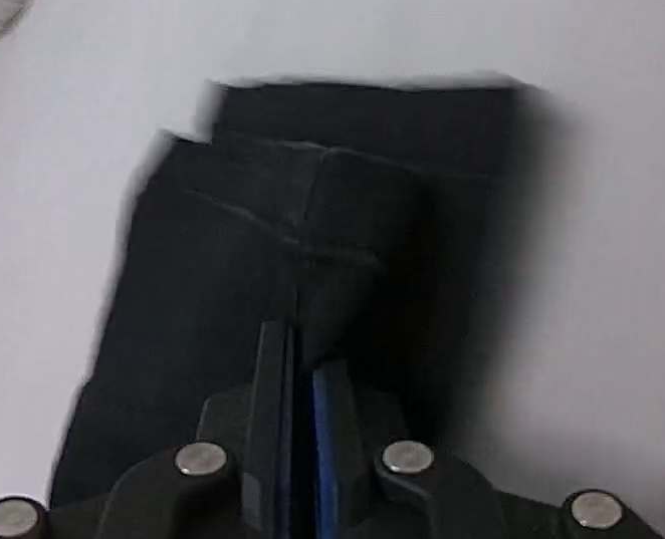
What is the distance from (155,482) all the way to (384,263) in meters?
0.085

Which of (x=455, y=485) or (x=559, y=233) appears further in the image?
(x=559, y=233)

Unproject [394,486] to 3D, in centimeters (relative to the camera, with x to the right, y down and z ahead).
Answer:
(0.9, 3.1, 8.5)

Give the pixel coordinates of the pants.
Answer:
(281,224)

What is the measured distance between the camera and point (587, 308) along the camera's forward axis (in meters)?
0.137

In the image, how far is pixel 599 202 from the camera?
139mm

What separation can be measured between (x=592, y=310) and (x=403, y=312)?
0.048 metres

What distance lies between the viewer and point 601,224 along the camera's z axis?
138 mm

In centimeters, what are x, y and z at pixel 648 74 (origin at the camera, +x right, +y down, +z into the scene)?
(7.7, -4.4, 13.1)

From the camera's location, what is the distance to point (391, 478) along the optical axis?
85 mm

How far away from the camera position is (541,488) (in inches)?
5.24

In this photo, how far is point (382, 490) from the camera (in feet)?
0.284

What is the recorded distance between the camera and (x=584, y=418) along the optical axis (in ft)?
0.428

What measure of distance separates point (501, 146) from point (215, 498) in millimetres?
110

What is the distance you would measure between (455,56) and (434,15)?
21 mm

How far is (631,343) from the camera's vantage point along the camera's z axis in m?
0.126

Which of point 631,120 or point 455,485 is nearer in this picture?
point 455,485

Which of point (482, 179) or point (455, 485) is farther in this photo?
point (482, 179)
